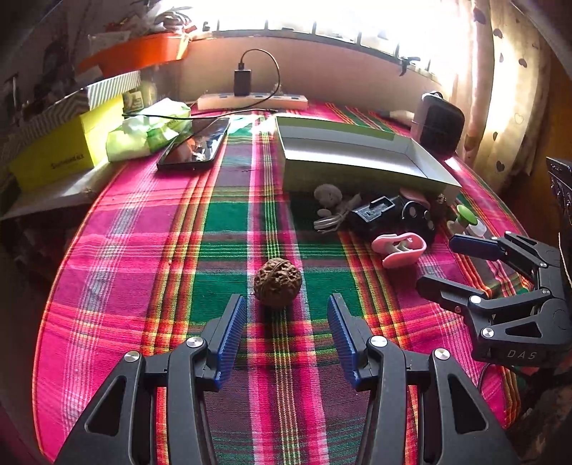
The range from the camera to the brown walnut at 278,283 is 5 inches.
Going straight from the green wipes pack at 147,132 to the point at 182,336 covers 10 inches.
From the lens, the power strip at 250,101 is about 17 inches away.
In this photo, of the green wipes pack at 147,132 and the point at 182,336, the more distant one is the green wipes pack at 147,132.
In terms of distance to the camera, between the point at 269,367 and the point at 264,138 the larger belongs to the point at 264,138.
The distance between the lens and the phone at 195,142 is 10 inches.
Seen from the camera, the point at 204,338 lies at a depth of 3 inches.
